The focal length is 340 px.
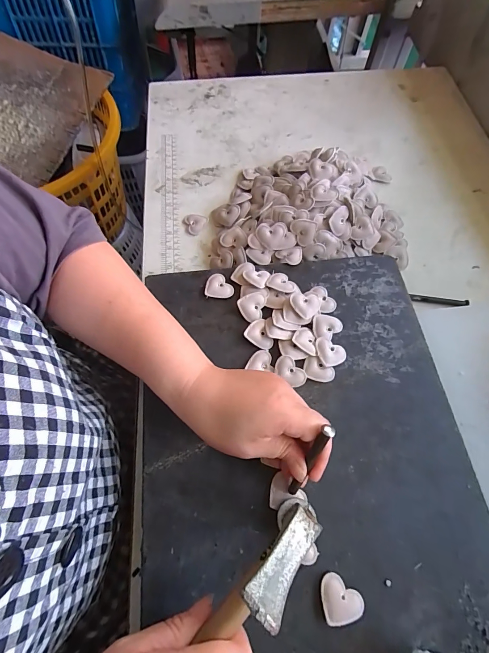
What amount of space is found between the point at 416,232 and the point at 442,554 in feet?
1.205

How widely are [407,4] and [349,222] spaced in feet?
2.203

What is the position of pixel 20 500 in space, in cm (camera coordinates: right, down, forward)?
(-11.9, 9.2, 17.6)

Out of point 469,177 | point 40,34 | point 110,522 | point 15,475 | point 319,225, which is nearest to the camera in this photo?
point 15,475

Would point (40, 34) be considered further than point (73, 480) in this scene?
Yes

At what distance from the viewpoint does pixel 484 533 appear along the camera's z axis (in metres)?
0.287

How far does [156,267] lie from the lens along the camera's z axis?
0.436 meters

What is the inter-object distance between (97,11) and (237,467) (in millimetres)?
1122

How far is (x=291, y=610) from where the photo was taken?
262mm

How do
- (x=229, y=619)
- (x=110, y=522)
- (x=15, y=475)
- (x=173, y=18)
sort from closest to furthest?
(x=15, y=475)
(x=229, y=619)
(x=110, y=522)
(x=173, y=18)

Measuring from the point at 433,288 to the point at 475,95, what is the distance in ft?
1.347

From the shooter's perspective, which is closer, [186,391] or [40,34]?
[186,391]

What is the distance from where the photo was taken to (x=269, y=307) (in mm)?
371

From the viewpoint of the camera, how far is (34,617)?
0.613ft

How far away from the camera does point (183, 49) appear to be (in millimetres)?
1883

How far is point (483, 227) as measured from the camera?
0.459m

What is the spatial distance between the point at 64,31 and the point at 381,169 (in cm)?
90.6

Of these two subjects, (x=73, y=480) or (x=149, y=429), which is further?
(x=149, y=429)

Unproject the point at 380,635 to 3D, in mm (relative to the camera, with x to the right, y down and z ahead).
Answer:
(102, 234, 256)

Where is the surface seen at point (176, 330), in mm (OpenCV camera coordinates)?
(-60, 4, 297)

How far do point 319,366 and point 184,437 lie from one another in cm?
15.0

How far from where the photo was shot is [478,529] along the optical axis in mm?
288

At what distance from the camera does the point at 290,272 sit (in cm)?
39.2
